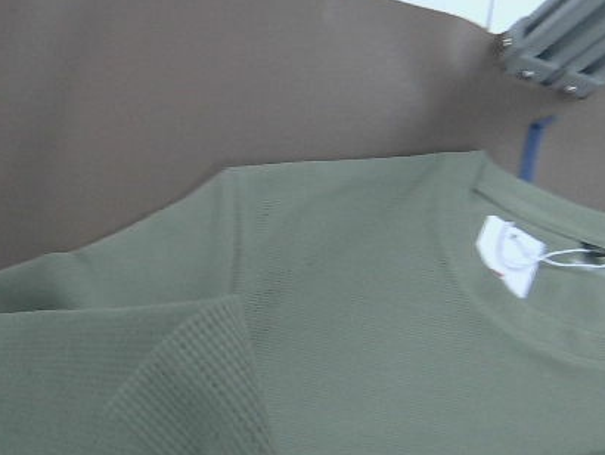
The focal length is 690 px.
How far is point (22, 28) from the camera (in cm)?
38.6
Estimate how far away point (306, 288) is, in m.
0.363
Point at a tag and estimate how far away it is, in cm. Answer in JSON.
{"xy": [511, 253], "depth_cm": 38.5}
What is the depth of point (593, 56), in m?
0.398
